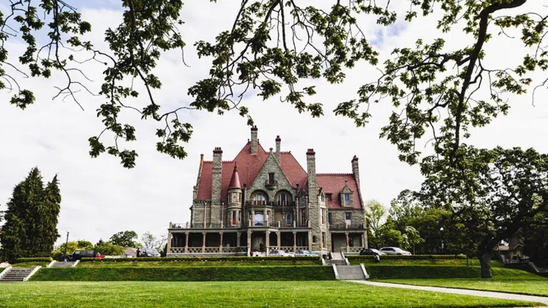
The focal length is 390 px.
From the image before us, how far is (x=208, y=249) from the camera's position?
46.1 m

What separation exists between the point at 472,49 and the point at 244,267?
24.5 meters

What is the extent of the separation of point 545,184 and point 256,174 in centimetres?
3192

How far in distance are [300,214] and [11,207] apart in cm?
3613

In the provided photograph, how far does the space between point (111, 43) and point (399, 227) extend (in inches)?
2560

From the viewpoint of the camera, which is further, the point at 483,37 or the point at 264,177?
the point at 264,177

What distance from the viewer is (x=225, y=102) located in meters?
8.48

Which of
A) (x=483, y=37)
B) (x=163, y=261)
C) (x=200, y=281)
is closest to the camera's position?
(x=483, y=37)

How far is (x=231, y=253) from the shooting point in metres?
45.7

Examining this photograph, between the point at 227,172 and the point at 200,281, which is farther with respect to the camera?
the point at 227,172

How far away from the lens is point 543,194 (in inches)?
1257

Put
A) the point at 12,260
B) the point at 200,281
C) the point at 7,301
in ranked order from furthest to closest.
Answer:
the point at 12,260, the point at 200,281, the point at 7,301

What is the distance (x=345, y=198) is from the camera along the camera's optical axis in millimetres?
51562

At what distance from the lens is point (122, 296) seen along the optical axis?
46.3 feet

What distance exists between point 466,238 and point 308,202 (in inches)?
691

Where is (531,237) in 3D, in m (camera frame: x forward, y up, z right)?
(43.19, -9.17, 28.36)

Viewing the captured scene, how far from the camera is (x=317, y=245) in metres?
46.7

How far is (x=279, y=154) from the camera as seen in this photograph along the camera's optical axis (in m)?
53.8

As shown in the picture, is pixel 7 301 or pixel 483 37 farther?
pixel 7 301

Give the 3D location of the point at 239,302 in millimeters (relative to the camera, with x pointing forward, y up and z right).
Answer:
(12133, -4590, -1066)

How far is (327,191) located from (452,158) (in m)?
42.8

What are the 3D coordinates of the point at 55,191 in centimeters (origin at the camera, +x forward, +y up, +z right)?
(5338, -504, -2969)

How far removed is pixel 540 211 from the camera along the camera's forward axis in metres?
29.1
